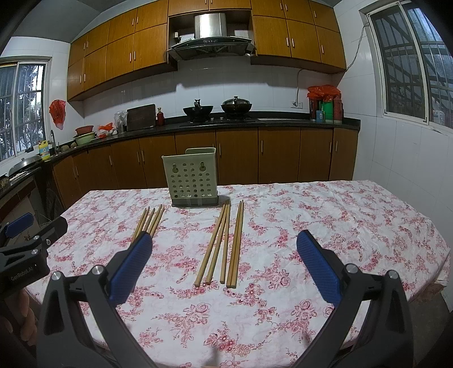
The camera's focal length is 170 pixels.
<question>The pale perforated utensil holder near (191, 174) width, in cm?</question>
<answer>approximately 13.0 centimeters</answer>
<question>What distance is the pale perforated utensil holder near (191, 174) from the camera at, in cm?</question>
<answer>approximately 43.0 centimeters</answer>
